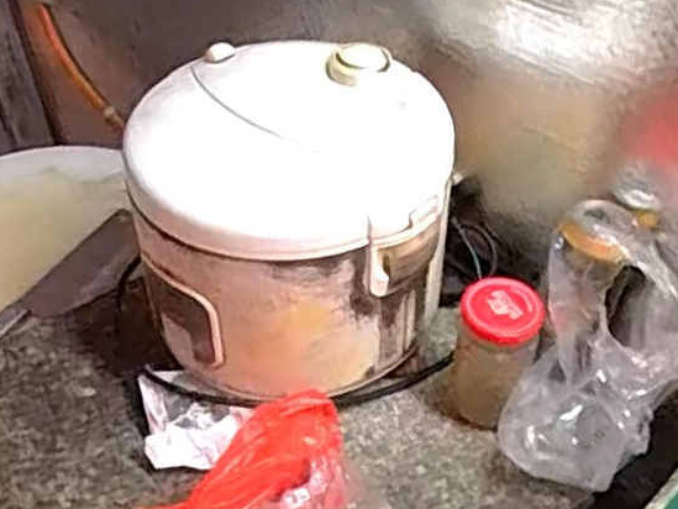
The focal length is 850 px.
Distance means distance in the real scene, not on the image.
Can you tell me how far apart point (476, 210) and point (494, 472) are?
28.7 cm

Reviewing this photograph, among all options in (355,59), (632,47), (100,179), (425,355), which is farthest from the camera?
(100,179)

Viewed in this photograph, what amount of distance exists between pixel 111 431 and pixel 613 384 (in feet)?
1.348

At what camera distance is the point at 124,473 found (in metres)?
0.700

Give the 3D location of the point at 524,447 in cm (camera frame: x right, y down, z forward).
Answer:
(14.8, 15.4, 67.4)

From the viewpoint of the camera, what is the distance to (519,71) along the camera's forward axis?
71.3 centimetres

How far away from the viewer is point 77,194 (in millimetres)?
1033

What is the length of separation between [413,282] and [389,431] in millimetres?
137

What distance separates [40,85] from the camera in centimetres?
136.9

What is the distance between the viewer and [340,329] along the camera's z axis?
667 mm

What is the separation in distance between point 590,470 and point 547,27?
0.357 meters

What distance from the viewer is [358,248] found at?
617 millimetres

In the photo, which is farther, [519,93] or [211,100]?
[519,93]

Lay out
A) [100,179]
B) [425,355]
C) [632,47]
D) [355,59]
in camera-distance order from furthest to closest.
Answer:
[100,179]
[425,355]
[355,59]
[632,47]

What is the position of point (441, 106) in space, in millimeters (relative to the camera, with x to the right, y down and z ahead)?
(86, -124, 712)

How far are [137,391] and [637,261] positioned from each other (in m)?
0.430

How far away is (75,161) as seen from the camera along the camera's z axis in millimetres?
1056

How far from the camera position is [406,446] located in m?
0.721

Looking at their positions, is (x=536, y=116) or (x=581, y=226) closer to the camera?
(x=581, y=226)

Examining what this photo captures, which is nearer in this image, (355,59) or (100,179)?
(355,59)

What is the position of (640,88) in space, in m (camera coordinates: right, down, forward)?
(0.233, -0.129, 0.644)

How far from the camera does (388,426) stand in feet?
2.406

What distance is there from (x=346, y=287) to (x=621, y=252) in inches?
8.47
